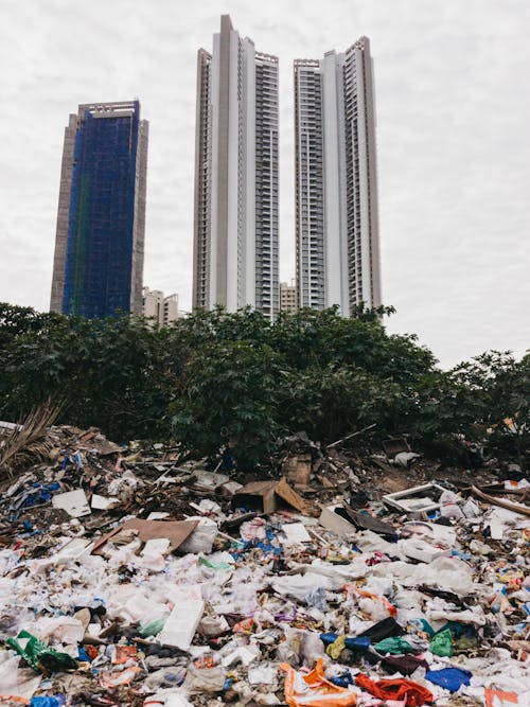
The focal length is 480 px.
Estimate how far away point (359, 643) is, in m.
2.854
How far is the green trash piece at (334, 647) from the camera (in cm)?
285.7
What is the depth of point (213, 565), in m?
4.164
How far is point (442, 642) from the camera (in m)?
2.936
